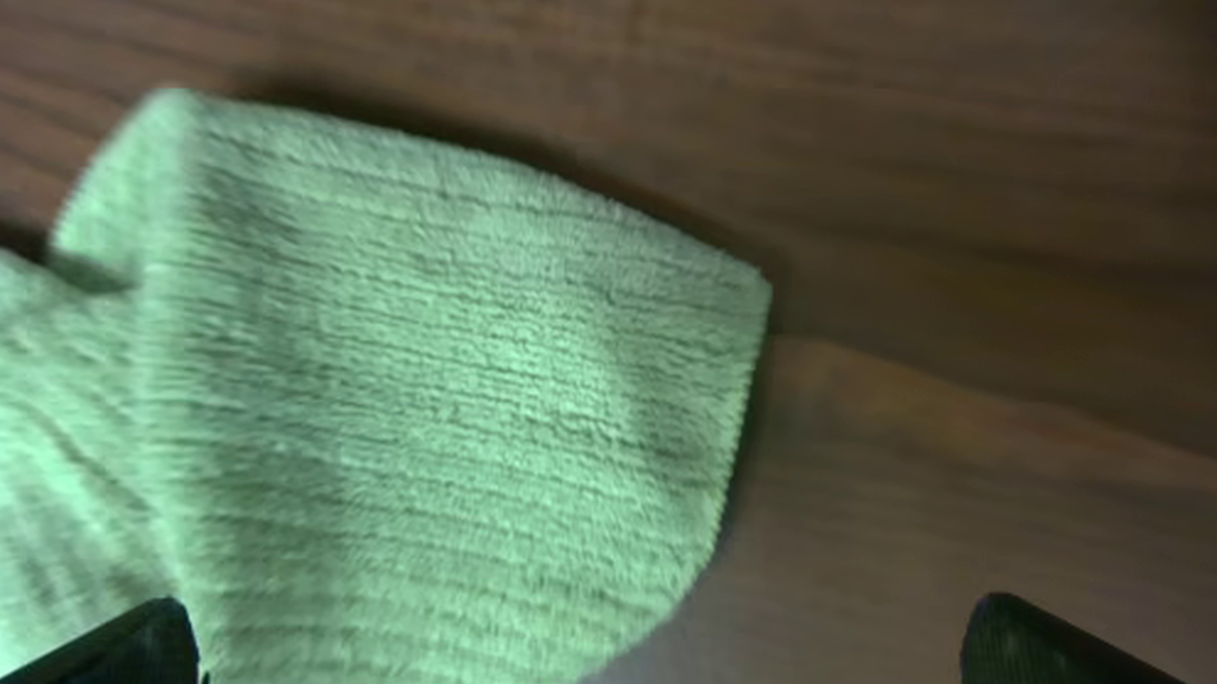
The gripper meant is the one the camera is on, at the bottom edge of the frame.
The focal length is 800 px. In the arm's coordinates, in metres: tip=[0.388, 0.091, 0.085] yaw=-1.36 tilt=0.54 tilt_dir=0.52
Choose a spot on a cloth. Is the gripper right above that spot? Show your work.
Cloth: at (339, 408)
Where the gripper would land: (639, 552)
Gap right in the image ≈ -0.071 m
Gap up in the image ≈ 0.033 m
Image right, in the arm's axes = (cos(yaw), sin(yaw)) = (cos(-1.36), sin(-1.36)) = (0.209, -0.978)
Image up, in the arm's axes = (-sin(yaw), cos(yaw)) = (0.978, 0.209)
Move = gap right * image right + gap up * image up = -0.071 * (0.209, -0.978) + 0.033 * (0.978, 0.209) = (0.017, 0.076) m
Target = tip + move = (0.388, 0.091) + (0.017, 0.076) = (0.405, 0.167) m
Distance to move = sqrt(0.017^2 + 0.076^2) = 0.078 m
Lined up (within 0.02 m)? 0.078 >= 0.02, so no
